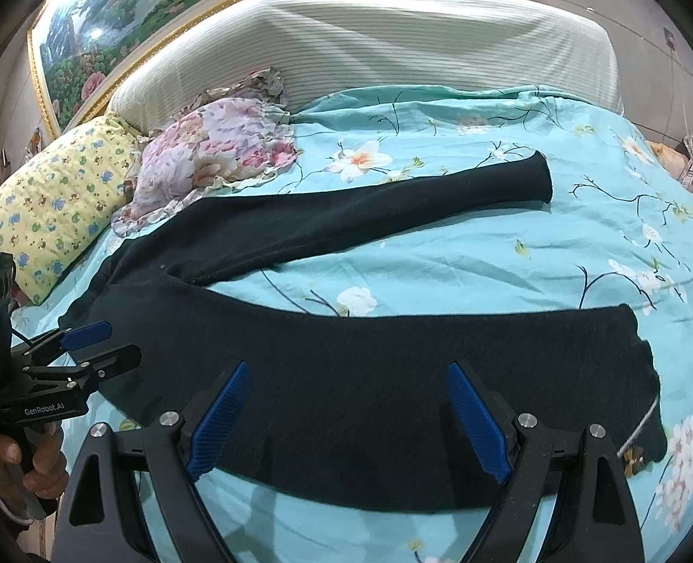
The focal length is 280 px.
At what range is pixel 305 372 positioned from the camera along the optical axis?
0.558ft

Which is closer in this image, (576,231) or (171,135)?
(576,231)

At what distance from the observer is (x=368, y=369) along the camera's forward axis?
15.8 centimetres

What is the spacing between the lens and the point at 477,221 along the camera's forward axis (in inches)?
9.15

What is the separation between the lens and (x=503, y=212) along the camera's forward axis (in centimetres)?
23.1

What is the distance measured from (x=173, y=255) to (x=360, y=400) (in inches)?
12.90

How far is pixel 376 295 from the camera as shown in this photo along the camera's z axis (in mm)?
205

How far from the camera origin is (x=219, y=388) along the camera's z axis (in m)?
0.088

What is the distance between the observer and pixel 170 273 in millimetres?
292

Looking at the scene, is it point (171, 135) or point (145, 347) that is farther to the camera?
point (171, 135)

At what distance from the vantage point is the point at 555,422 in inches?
3.81

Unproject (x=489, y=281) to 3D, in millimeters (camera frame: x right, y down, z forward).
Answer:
(100, 0, 177)

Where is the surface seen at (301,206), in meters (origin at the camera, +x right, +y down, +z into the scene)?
(-0.056, -0.093, 0.334)

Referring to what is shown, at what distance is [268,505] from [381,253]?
0.672 feet

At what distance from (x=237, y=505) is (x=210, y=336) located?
14.1cm

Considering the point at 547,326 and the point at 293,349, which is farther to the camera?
the point at 293,349

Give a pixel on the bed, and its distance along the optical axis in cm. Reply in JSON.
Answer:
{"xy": [441, 260], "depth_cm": 20.2}

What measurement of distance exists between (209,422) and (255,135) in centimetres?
51.7
